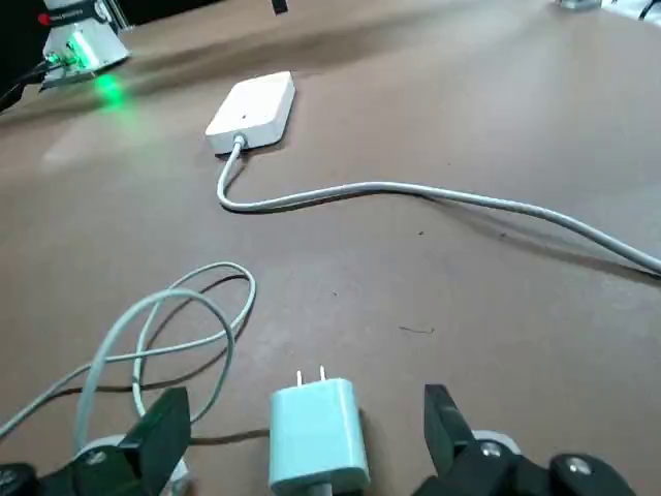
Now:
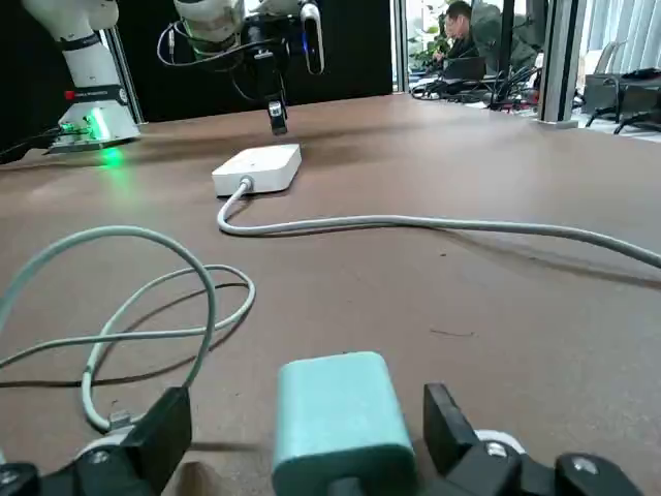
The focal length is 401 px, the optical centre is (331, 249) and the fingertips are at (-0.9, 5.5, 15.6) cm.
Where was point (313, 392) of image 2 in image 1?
[294, 421]
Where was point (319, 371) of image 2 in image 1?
[299, 400]
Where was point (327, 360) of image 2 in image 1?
[306, 388]
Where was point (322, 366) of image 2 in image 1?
[302, 394]
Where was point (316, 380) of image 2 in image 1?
[297, 409]
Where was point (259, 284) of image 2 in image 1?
[260, 277]
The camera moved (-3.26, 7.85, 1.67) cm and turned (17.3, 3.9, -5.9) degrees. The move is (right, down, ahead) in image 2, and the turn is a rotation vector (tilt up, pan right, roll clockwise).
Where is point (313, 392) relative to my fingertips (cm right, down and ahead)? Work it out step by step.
In image 1: (294, 421)
Lens distortion: small
Corrected for the turn = (294, 421) rotated by (-17.3, -3.9, 5.9) degrees = (227, 587)
Parallax in y = 587 - 392 = 195 px
Pixels from centre = 587 - 249 = 338 px
Depth = (focal length * move down - pixels from centre * move ahead) / parallax = (401 * 7.85 - 338 * 1.67) / 195 = (3147.85 - 564.46) / 195 = 2583.39 / 195 = 13.2 cm
Right of the camera = (x - centre x) * depth / focal length = (313 - 331) * 13.2 / 401 = -0.6 cm
Down from the camera = (y - centre y) * depth / focal length = (392 - 249) * 13.2 / 401 = 4.7 cm
Offset = (right, down, depth) - fingertips = (-0.6, 4.7, 13.2) - (-0.9, 5.5, 15.6) = (0.3, -0.8, -2.4) cm
Between the fingers? yes
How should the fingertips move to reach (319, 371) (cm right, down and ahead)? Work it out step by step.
In image 1: (299, 400)
Lens distortion: small
Corrected for the turn = (299, 400) rotated by (-17.3, -3.9, 5.9) degrees = (237, 557)
Parallax in y = 557 - 371 = 186 px
Pixels from centre = 557 - 249 = 308 px
Depth = (focal length * move down - pixels from centre * move ahead) / parallax = (401 * 7.85 - 308 * 1.67) / 186 = (3147.85 - 514.36) / 186 = 2633.49 / 186 = 14.2 cm
Right of the camera = (x - centre x) * depth / focal length = (319 - 331) * 14.2 / 401 = -0.4 cm
Down from the camera = (y - centre y) * depth / focal length = (371 - 249) * 14.2 / 401 = 4.3 cm
Offset = (right, down, depth) - fingertips = (-0.4, 4.3, 14.2) - (-0.9, 5.5, 15.6) = (0.5, -1.2, -1.4) cm
Between the fingers? maybe
